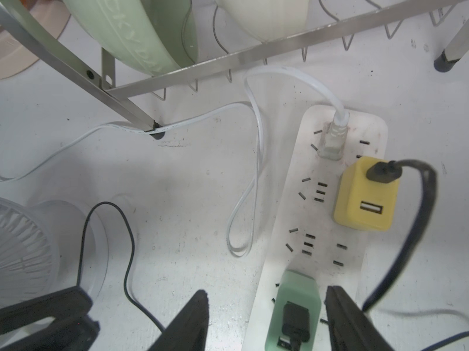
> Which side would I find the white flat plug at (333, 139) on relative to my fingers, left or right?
Right, judging by the image.
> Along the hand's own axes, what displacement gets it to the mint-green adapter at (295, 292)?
Shift 1.2 inches right, 1.6 inches down and 1.2 inches forward.
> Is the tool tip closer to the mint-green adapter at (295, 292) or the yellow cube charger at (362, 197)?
Closest is the mint-green adapter.
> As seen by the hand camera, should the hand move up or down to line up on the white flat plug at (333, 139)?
I'd say up.
